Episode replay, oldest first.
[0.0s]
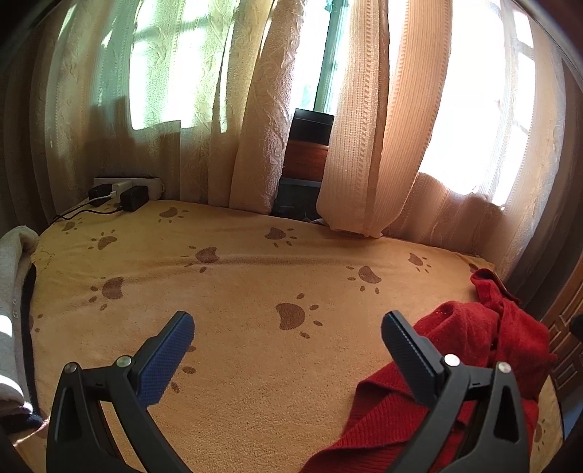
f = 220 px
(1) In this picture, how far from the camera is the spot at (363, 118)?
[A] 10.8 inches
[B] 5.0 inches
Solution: A
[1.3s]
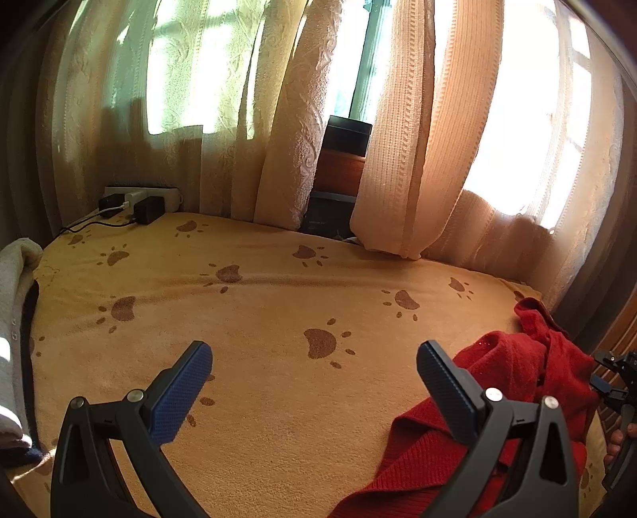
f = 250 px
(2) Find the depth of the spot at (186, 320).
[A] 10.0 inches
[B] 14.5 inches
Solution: A
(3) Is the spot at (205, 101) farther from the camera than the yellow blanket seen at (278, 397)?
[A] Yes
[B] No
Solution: A
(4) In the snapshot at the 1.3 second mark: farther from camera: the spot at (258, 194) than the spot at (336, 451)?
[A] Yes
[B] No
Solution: A
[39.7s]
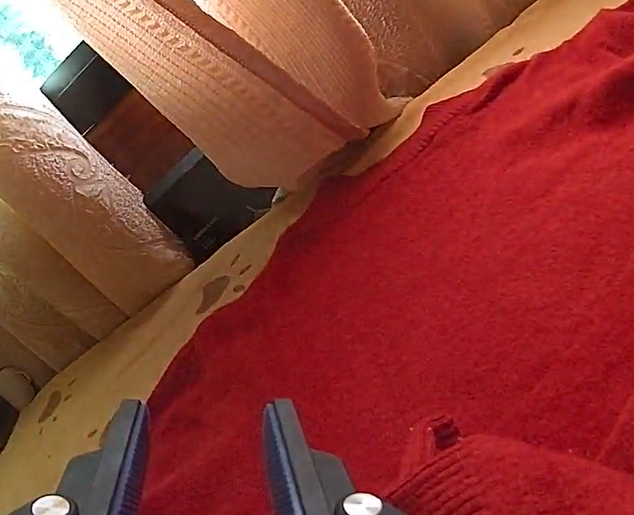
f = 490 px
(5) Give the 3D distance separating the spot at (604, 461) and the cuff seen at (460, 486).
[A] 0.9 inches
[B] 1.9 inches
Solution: B
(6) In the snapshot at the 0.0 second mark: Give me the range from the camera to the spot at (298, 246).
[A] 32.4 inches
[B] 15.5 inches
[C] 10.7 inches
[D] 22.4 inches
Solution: B
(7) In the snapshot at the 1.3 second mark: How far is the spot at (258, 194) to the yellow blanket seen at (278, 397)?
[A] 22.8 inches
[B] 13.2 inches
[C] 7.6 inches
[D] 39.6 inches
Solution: B
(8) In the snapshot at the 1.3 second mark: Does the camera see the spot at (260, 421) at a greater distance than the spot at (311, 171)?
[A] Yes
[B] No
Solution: B
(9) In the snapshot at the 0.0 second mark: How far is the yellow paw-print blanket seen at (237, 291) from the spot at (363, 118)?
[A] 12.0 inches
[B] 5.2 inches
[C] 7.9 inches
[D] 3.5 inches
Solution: A
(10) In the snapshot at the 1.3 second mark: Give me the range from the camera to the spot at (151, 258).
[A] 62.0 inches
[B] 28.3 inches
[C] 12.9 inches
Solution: C
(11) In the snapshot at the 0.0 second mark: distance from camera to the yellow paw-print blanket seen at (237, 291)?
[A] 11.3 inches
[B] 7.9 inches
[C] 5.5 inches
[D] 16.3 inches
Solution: A
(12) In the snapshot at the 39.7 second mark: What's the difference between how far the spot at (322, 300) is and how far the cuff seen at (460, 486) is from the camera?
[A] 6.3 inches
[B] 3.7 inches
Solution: A
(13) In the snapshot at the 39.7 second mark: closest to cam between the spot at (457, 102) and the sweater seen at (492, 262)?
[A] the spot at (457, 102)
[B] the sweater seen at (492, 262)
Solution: B
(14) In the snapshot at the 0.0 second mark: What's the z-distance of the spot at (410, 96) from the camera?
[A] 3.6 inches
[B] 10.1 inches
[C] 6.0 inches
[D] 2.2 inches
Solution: B
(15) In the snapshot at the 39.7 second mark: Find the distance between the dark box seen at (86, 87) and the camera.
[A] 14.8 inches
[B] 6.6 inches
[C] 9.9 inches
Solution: A
